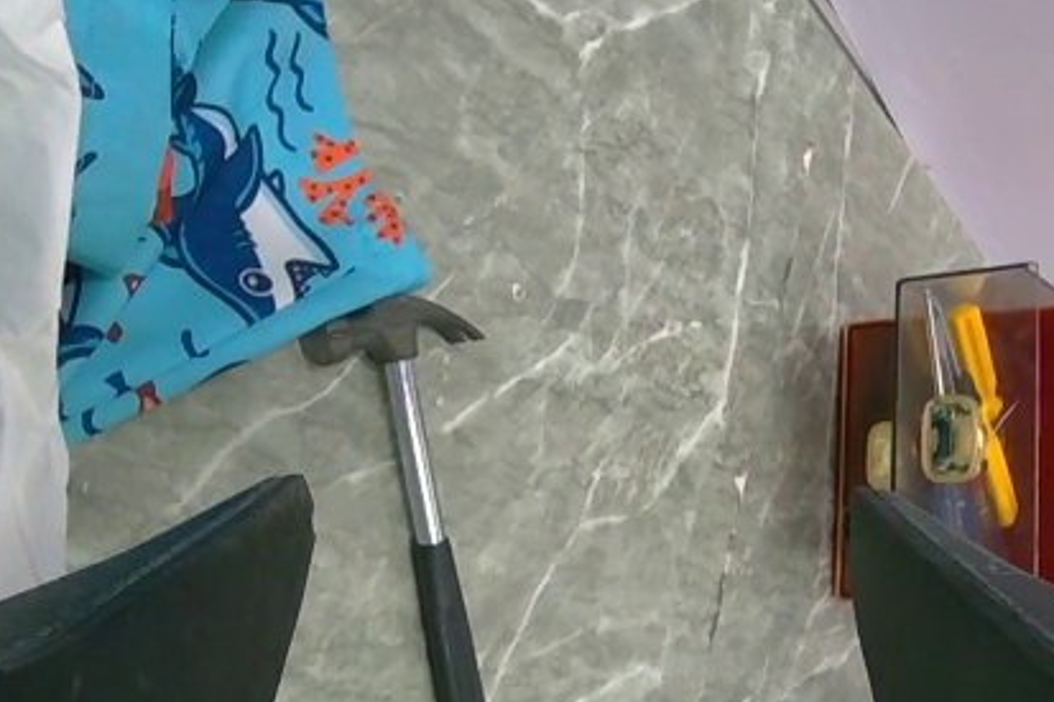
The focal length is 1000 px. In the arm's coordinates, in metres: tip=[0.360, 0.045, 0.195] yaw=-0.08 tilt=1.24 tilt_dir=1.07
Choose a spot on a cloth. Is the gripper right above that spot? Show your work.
Cloth: pixel (230, 225)
Spot straight below the gripper: (73, 513)
Offset right in the image ≈ 0.033 m
Offset up in the image ≈ 0.087 m
Image right, in the arm's axes = (cos(yaw), sin(yaw)) = (cos(-0.08), sin(-0.08)) = (0.997, -0.080)
Image up, in the arm's axes = (-sin(yaw), cos(yaw)) = (0.080, 0.997)
Move = offset right × image right + offset up × image up = 0.033 × (0.997, -0.080) + 0.087 × (0.080, 0.997) = (0.040, 0.084) m
New position = tip + move = (0.360, 0.045) + (0.040, 0.084) = (0.400, 0.129) m
Distance to move = √(0.040² + 0.084²) = 0.093 m
Lined up (within 0.02 m)? 0.093 ≥ 0.02, so no
